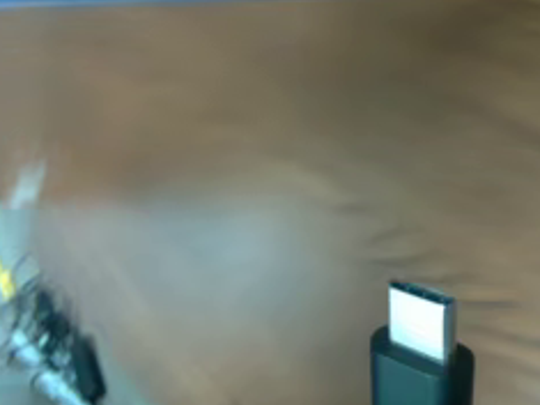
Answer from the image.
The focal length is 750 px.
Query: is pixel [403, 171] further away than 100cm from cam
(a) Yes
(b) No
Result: b
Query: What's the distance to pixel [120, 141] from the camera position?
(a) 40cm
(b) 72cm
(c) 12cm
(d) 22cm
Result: b
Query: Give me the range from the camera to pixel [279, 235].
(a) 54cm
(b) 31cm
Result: a
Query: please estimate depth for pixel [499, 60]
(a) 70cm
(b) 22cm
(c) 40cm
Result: c
